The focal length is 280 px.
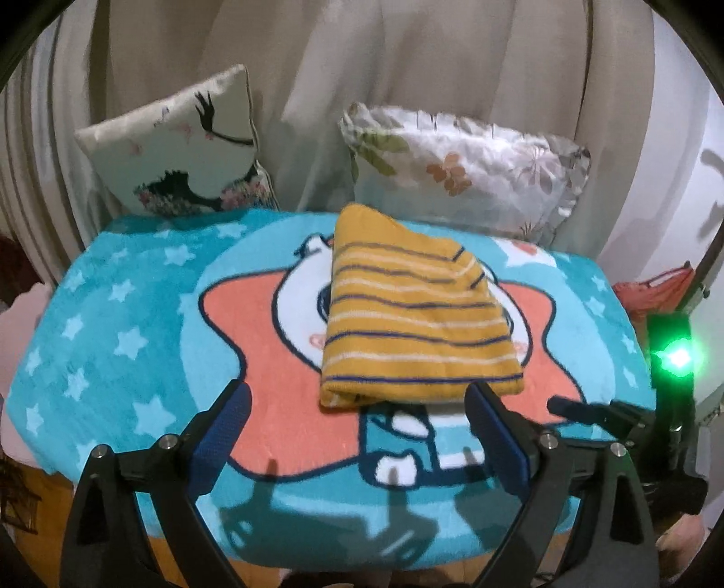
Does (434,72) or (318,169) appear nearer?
(434,72)

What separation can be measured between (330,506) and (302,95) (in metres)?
0.537

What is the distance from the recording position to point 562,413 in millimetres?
181

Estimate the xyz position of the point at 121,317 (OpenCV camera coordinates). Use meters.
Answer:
(-0.327, 0.021, 0.280)

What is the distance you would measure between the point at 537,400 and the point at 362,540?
247mm

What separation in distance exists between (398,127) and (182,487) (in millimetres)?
464

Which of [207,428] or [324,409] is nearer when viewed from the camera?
[207,428]

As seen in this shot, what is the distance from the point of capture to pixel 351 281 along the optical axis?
0.920ft

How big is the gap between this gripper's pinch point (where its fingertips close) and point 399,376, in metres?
0.106

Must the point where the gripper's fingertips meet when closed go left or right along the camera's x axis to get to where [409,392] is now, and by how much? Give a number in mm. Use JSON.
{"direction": "right", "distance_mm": 43}

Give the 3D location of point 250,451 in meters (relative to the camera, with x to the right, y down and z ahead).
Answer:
(-0.097, 0.134, 0.209)

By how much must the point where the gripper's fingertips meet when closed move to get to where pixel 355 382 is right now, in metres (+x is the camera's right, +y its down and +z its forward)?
(-0.002, 0.030, 0.089)

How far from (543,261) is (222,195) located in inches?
23.85

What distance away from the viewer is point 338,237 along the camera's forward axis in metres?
0.359

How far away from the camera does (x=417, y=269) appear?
12.08 inches

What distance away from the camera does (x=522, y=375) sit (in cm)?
22.4

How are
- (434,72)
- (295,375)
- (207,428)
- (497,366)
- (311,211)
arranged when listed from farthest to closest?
1. (311,211)
2. (434,72)
3. (295,375)
4. (497,366)
5. (207,428)

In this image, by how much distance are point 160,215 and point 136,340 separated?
11.35 inches

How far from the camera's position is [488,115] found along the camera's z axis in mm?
362

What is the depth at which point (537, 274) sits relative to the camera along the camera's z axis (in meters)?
0.424

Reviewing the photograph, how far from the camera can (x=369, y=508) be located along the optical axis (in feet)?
0.618

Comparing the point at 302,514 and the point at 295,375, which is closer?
the point at 302,514

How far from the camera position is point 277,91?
0.337 m

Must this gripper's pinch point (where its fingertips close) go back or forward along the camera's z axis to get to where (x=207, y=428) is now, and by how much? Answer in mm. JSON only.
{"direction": "back", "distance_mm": 55}

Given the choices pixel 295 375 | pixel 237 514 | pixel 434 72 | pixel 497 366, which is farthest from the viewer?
pixel 434 72

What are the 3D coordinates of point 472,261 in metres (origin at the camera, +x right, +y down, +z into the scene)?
(0.143, -0.051, 0.326)

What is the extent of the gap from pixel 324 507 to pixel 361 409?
0.102m
